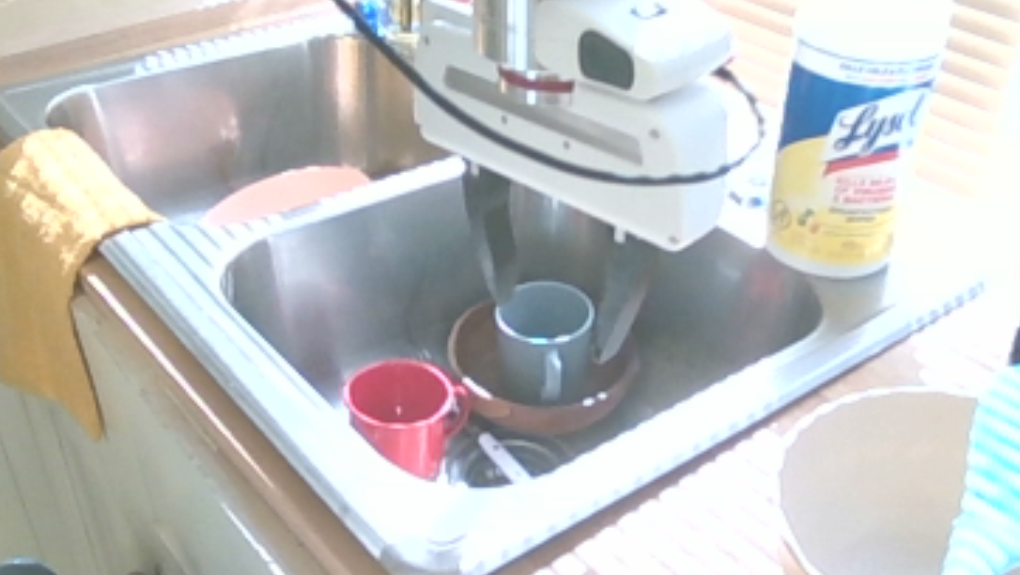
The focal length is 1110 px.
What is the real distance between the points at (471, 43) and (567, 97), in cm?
6.5
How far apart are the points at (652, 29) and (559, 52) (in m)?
0.046
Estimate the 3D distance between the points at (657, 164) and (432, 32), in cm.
15.6
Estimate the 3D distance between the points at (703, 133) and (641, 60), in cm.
4.7
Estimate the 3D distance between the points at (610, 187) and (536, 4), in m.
0.099
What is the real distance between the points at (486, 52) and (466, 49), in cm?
1.5
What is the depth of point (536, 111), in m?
0.570
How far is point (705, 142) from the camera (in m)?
0.514
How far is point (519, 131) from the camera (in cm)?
58.5
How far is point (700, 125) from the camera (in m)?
0.508
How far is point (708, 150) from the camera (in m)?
0.517
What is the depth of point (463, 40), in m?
0.584
